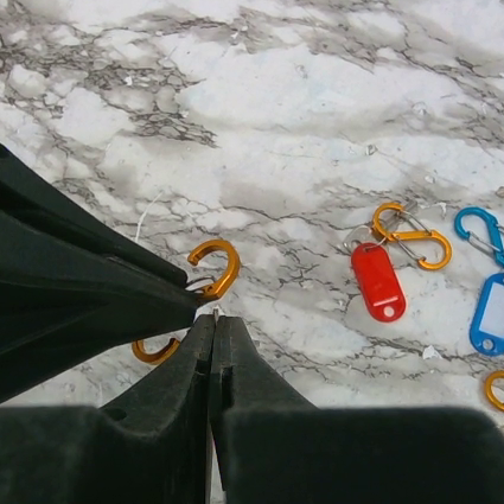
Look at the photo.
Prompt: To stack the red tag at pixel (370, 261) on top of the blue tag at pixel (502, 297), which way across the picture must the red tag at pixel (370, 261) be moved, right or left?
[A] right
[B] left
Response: [A] right

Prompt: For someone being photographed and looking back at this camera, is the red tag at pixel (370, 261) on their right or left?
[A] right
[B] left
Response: [B] left

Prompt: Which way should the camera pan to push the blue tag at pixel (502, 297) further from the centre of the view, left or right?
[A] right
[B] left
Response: [B] left

